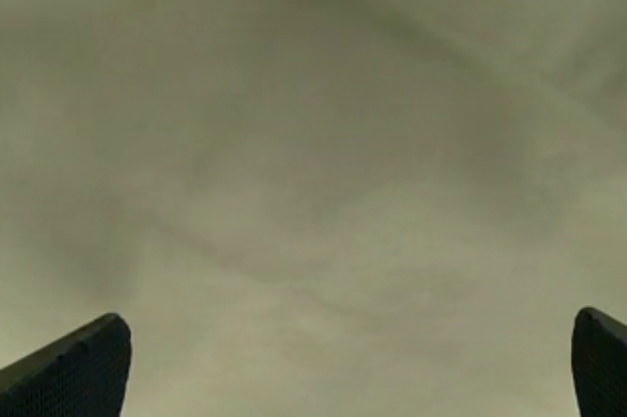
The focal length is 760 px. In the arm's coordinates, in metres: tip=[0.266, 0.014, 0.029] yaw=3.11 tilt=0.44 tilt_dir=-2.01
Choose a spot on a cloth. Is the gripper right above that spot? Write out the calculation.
Cloth: at (347, 73)
Going straight down, the gripper lands at: (323, 263)
Offset right in the image ~ 0.005 m
Offset up in the image ~ 0.043 m
Image right, in the arm's axes = (cos(yaw), sin(yaw)) = (cos(3.11), sin(3.11)) = (-1.000, 0.032)
Image up, in the arm's axes = (-sin(yaw), cos(yaw)) = (-0.032, -1.000)
Move = offset right * image right + offset up * image up = 0.005 * (-1.000, 0.032) + 0.043 * (-0.032, -1.000) = (-0.006, -0.043) m
Goal = tip + move = (0.266, 0.014) + (-0.006, -0.043) = (0.260, -0.029) m
Distance to move = sqrt((-0.006)**2 + (-0.043)**2) = 0.043 m
Lined up (within 0.02 m)? 0.043 >= 0.02, so no
